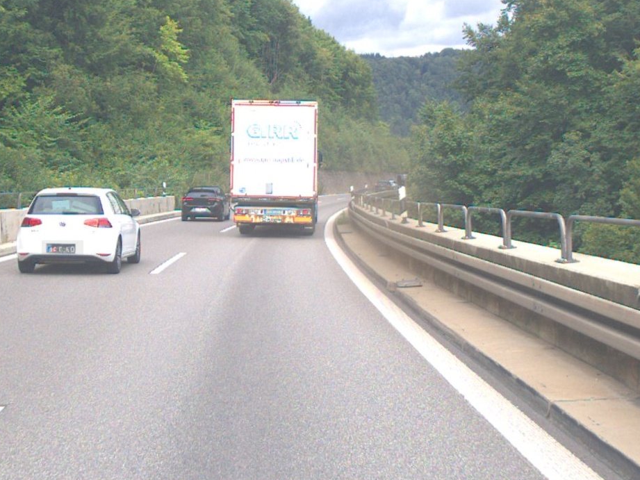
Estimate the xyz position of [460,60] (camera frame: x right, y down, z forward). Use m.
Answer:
(9.84, -11.99, 78.85)

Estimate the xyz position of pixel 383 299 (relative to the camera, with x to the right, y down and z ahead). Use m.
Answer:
(0.87, 0.77, 15.58)

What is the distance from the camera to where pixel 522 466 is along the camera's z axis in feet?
21.0

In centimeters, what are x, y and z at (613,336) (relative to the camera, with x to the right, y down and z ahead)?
(205, 64, 805)

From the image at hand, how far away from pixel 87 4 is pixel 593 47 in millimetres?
32105

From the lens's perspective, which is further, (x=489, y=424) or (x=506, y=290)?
(x=506, y=290)

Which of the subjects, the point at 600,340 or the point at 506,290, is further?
the point at 506,290

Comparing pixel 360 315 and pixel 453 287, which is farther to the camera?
pixel 453 287

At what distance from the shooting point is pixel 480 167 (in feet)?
188

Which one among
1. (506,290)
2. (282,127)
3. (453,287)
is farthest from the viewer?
(282,127)

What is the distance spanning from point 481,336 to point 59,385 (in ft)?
13.8

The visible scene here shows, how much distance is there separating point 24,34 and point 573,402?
2360 inches

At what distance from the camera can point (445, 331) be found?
11.9 metres

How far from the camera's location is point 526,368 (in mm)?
9020

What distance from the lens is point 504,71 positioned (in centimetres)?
7527

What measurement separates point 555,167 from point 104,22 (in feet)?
109

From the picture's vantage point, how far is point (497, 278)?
39.3 ft

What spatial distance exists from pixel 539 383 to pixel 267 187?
80.2 feet

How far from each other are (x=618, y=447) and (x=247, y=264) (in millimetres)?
15832

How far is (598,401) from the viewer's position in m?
7.64

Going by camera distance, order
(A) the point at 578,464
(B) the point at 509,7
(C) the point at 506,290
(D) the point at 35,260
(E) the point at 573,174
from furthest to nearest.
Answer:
(B) the point at 509,7 → (E) the point at 573,174 → (D) the point at 35,260 → (C) the point at 506,290 → (A) the point at 578,464

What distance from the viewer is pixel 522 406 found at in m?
8.09

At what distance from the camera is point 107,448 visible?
6557 millimetres
